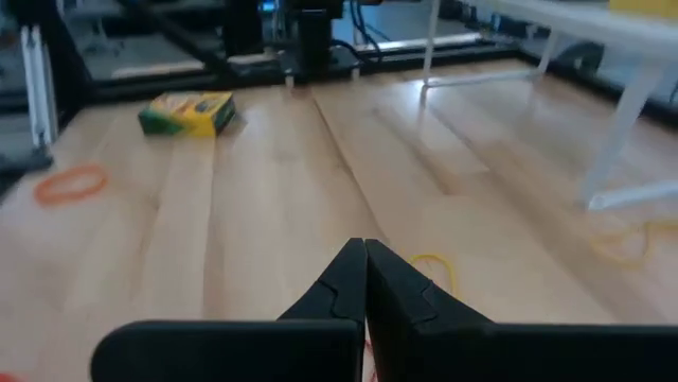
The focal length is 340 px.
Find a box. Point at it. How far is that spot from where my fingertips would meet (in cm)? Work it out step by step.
Where the fingertips would meet: at (369, 251), depth ~ 10.9 cm
Box: at (194, 115), depth ~ 40.4 cm
Forward = object depth - fingertip depth = 40.4 - 10.9 = 29.5 cm
Right of the fingertips ~ -17.8 cm
Down from the fingertips ~ -11.0 cm
Total distance = sqrt(forward**2 + right**2 + down**2) = sqrt(29.5**2 + (-17.8)**2 + (-11.0)**2) = 36.2 cm
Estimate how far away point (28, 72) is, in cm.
41.9
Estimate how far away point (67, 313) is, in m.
0.226
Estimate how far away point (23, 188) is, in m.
0.342
